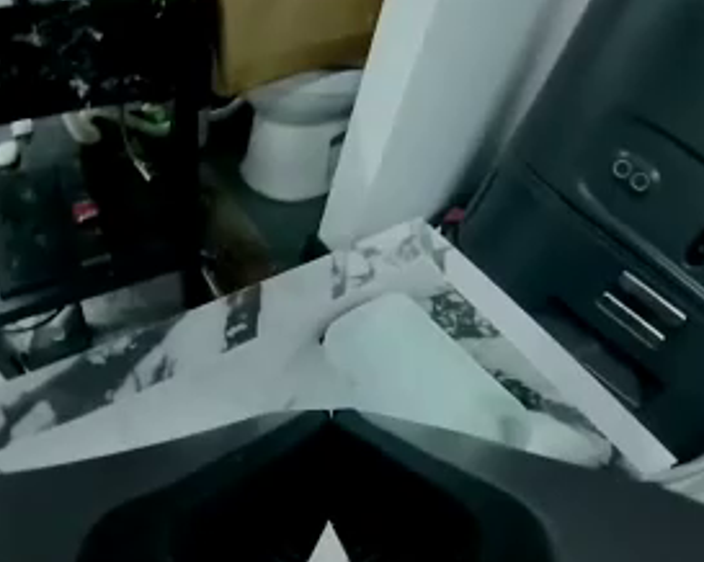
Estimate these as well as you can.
Prompt: Which is the far one, the point at (300, 52) or the point at (444, 204)?
Response: point at (444, 204)

Prompt: Which is the far one, the point at (651, 114) or the point at (426, 400)?
Response: point at (651, 114)

Prompt: Which is the far one, the point at (68, 246) or the point at (568, 101)?
Response: point at (68, 246)

Prompt: What distance separates the point at (406, 292) from the point at (568, 101), in centimetres?
Response: 37.3

Prompt: depth of the point at (406, 292)
I need it in centimetres.
Response: 25.6

